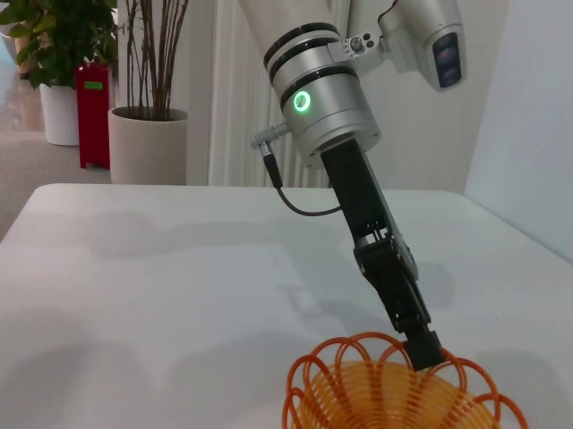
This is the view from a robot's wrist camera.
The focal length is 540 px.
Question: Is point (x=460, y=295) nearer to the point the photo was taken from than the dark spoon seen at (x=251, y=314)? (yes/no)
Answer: I don't see any dark spoon in this image.

